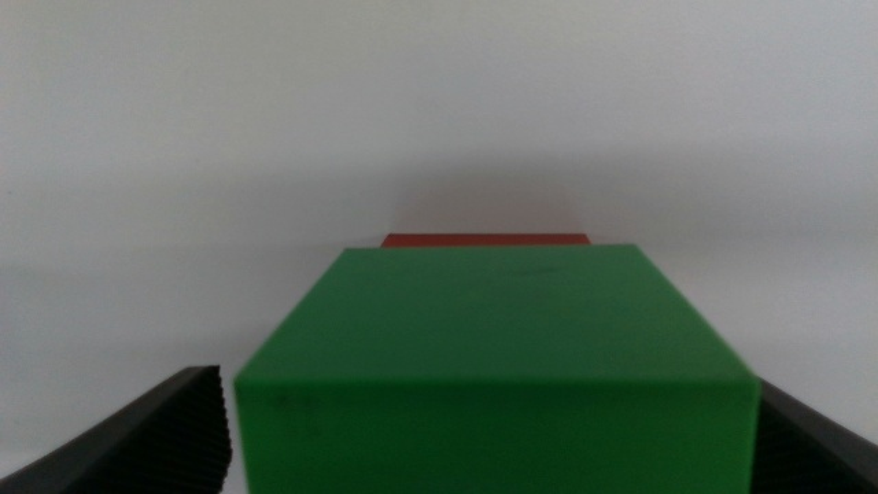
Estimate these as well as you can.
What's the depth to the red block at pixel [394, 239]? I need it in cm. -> 16.1 centimetres.
